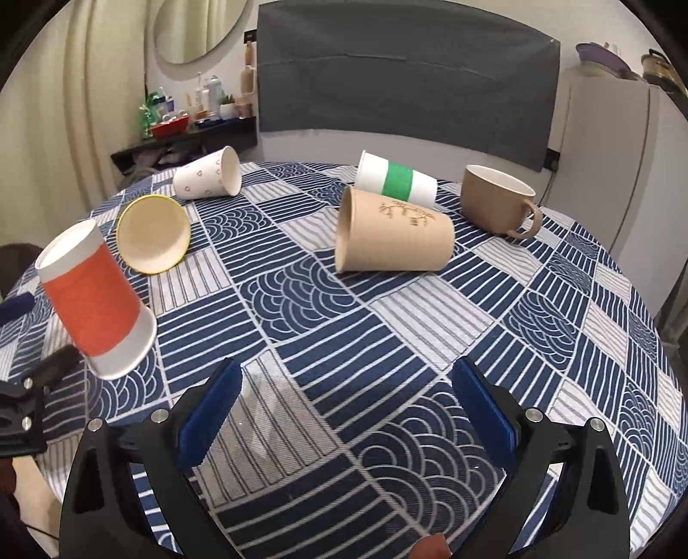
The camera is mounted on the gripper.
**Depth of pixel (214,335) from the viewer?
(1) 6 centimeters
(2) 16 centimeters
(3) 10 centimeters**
2

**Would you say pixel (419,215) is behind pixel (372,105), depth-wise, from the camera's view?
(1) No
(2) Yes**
1

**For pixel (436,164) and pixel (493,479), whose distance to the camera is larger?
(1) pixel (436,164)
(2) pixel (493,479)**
1

